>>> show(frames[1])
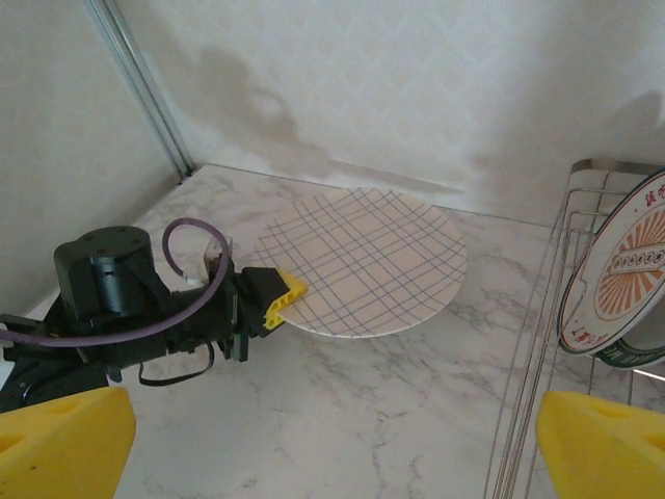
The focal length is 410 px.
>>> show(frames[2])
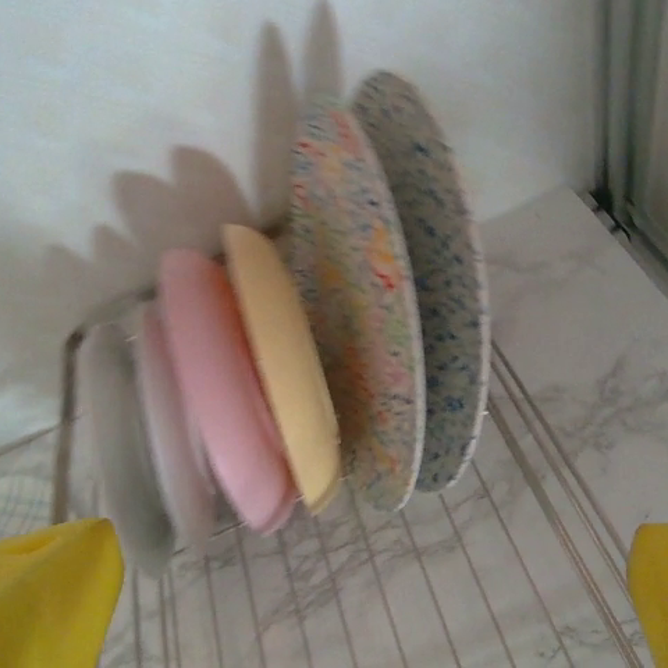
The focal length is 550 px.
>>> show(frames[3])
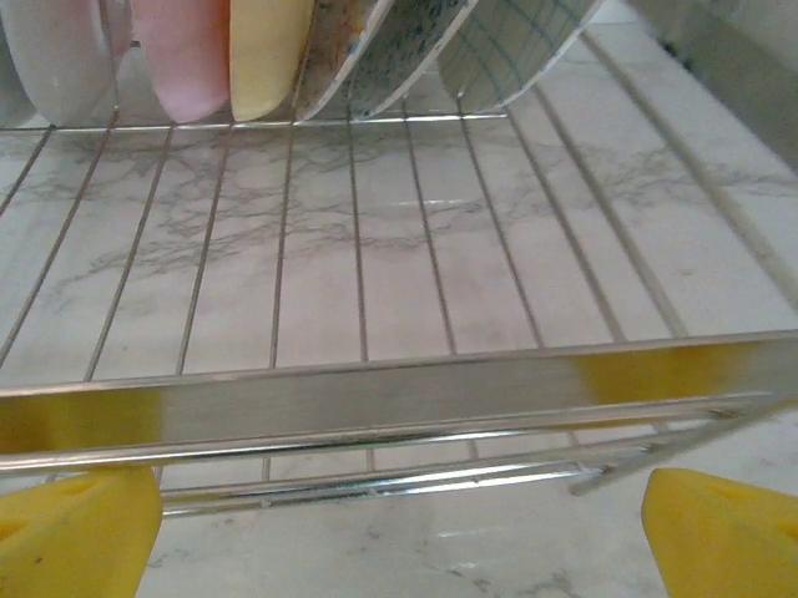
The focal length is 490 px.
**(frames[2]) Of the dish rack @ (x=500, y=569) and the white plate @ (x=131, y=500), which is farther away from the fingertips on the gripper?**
dish rack

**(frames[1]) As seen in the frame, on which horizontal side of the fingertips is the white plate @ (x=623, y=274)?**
right

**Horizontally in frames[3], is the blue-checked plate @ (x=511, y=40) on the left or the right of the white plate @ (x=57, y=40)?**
right

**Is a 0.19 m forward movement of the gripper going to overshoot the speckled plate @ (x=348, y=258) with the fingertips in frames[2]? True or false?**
False.

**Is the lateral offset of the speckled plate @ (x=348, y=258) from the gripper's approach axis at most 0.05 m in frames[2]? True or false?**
True.

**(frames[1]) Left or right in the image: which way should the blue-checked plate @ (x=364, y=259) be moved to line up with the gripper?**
left

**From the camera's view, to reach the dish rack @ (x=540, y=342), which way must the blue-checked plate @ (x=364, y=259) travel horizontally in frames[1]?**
right

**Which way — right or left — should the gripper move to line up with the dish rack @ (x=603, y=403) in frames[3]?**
right

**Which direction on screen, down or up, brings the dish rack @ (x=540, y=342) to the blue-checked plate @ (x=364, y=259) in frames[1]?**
up

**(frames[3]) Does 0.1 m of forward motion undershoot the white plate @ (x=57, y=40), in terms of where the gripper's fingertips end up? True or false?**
True.

